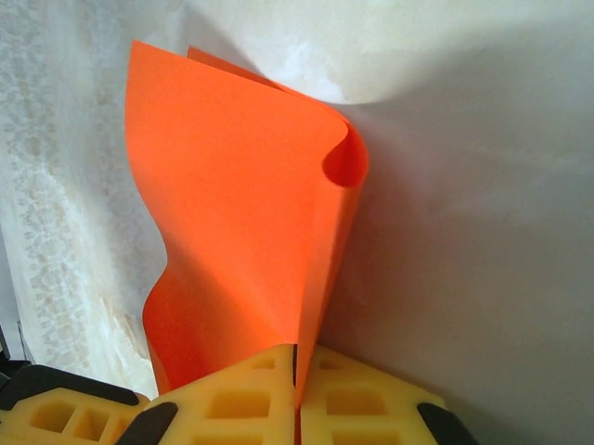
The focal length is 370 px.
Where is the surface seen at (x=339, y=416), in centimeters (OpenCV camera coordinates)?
(0.7, 3.2, 6.1)

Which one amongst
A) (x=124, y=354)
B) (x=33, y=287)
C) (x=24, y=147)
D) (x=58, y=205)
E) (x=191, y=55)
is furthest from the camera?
(x=33, y=287)

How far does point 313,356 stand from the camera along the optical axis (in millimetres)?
82

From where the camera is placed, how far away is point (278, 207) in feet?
0.28

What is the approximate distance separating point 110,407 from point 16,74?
282mm

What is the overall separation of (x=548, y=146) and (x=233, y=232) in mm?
74

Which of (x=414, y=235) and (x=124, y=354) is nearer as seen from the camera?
(x=414, y=235)

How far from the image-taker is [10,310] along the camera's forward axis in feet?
2.04

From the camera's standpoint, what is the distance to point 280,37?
81 mm

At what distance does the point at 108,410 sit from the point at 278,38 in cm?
12.5

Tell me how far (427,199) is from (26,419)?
0.418ft

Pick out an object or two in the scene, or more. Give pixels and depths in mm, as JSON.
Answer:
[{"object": "sheet", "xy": [241, 212], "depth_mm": 96}]

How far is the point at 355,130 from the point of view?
0.07 metres

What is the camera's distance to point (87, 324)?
0.873ft

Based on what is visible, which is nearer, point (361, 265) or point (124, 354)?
point (361, 265)

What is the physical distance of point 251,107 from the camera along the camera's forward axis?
0.284 ft

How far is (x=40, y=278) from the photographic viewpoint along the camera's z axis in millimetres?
382

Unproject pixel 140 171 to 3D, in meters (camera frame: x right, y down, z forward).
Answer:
(-0.057, -0.020, 0.132)
